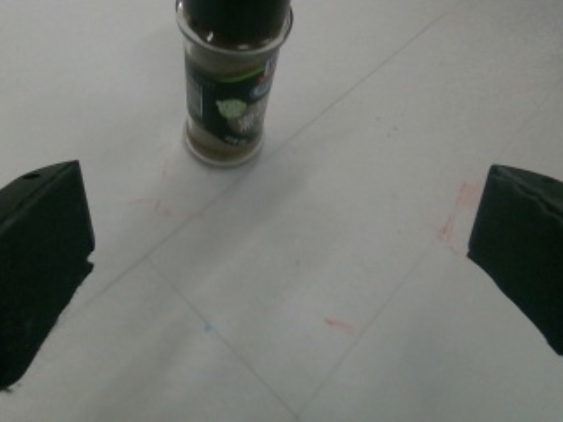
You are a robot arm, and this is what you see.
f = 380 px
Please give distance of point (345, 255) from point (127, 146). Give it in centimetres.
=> 12.2
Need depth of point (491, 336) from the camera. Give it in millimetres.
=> 180
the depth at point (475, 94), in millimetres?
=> 254
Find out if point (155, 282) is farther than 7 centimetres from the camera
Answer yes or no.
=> yes
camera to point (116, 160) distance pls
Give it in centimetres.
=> 18.6
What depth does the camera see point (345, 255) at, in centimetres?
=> 18.5
